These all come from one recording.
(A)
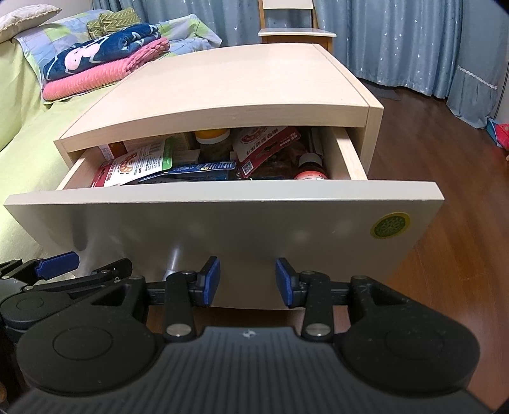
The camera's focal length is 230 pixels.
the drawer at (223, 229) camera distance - 12.4 cm
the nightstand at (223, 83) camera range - 25.5 cm
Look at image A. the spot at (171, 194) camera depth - 11.6 cm
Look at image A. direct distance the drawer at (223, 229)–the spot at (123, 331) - 7.8 cm
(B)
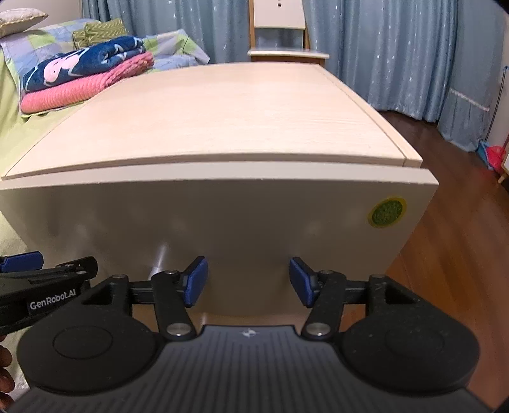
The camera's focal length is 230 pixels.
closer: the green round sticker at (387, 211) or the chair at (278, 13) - the green round sticker
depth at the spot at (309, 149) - 14.2 cm
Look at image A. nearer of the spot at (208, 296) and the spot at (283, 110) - the spot at (208, 296)
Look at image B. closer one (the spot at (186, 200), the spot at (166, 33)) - the spot at (186, 200)
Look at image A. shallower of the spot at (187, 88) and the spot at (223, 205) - the spot at (223, 205)
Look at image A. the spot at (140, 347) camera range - 4.7 cm
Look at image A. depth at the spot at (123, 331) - 5.1 cm
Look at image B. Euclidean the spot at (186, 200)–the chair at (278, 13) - 141.2 cm
